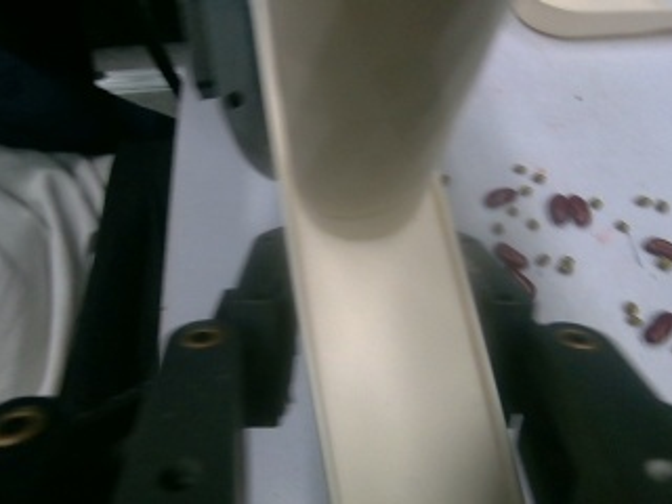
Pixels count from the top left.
line length the spot at (397, 148) to the spot at (131, 418) (centimetres): 6
z offset the spot at (521, 70) from the spot at (387, 463) (centimetres): 20
3D dist the spot at (204, 110) to the spot at (85, 353) (centimetres): 14
the spot at (397, 148) vs the spot at (204, 110) farther: spot at (204, 110)
farther item, the spot at (85, 353) vs the spot at (507, 385): spot at (85, 353)
the spot at (131, 418) depth from viewpoint (centimetres): 7
